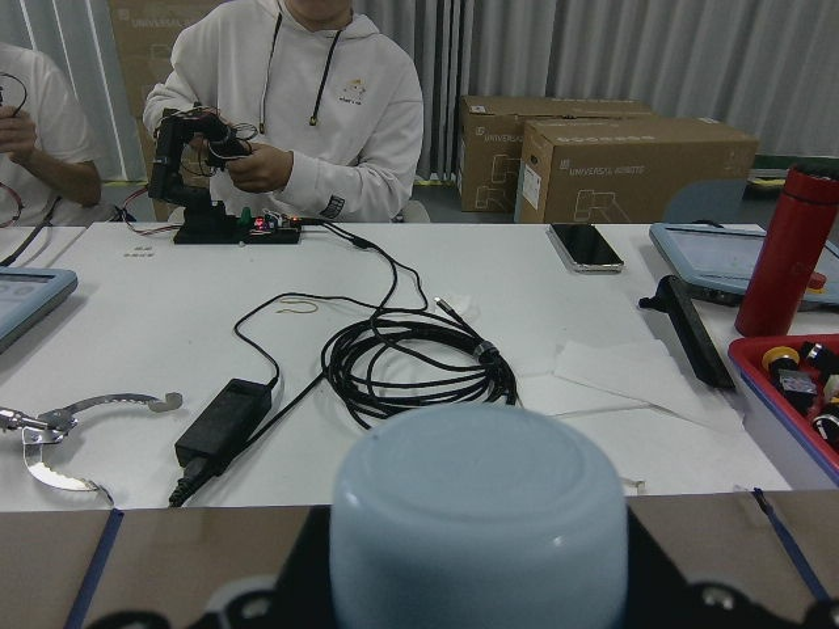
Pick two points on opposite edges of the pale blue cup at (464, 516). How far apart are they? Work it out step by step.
Real size ≈ 5.5 cm
Endpoints: (332, 516), (625, 516)
Size in pixels = 625 - 332 = 293 px
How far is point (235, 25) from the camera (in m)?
1.282
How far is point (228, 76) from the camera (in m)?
1.301
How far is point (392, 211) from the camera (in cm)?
140.2
